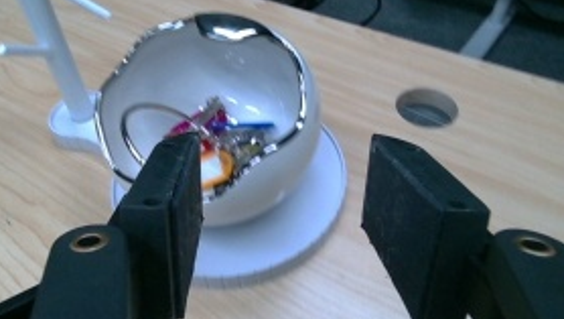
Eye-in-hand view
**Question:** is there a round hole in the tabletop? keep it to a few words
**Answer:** Yes, on the right side.

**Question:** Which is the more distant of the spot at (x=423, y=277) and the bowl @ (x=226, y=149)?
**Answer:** bowl @ (x=226, y=149)

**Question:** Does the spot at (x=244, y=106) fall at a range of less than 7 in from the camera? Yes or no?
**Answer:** no

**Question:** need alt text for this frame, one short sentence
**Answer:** A robot gripper reaches toward a shiny rounded bowl of small colorful items on a wooden table.

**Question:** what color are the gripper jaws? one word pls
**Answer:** Black

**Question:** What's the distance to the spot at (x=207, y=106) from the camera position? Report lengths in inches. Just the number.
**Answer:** 12.4

